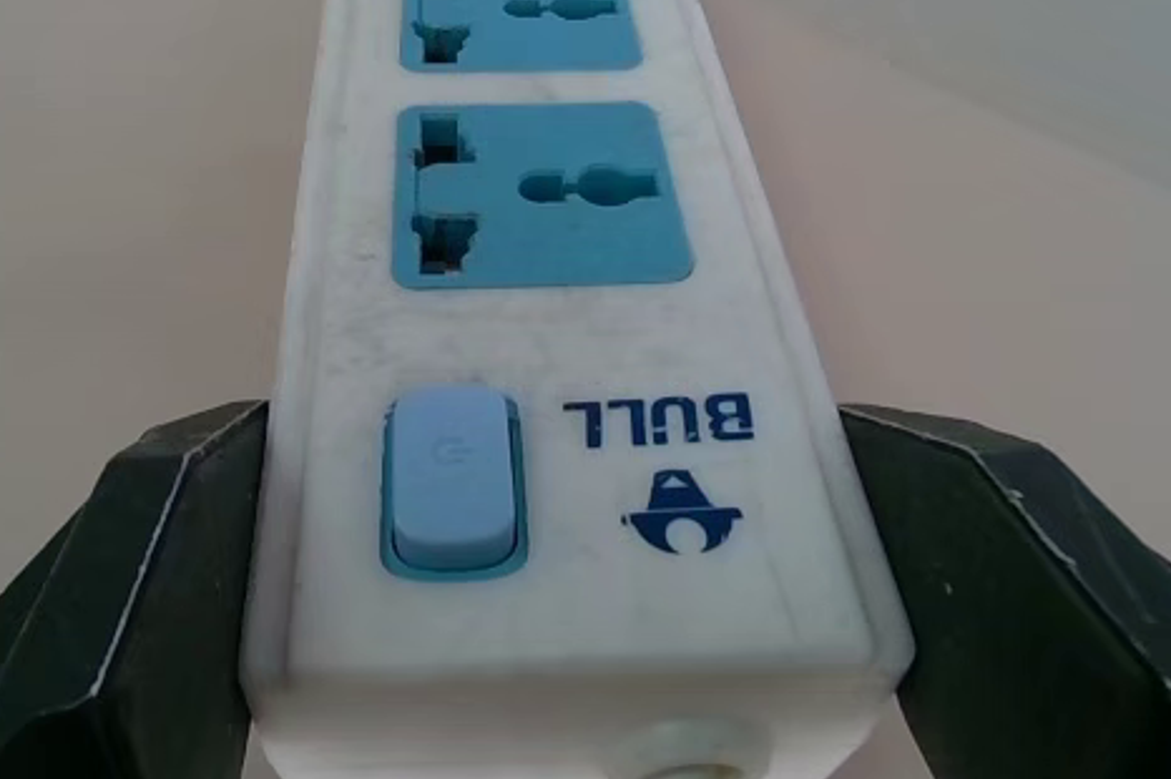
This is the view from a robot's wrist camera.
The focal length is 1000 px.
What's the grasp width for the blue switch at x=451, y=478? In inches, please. 0.5 in
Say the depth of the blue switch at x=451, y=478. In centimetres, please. 8.4 cm
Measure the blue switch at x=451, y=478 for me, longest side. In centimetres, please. 1.7 cm
